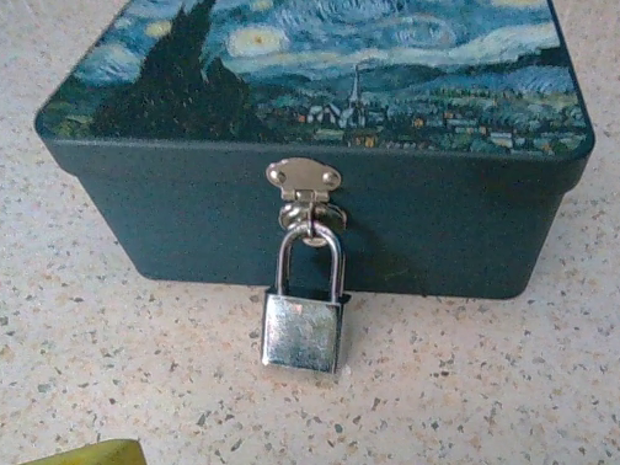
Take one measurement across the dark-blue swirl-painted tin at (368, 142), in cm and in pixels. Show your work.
Real size ≈ 16.6 cm
Opposite edges: (43, 142), (594, 142)
Apparent size = 594 − 43 = 551 px
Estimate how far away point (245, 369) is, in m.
0.178
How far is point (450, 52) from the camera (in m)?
0.169
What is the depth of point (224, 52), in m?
0.170
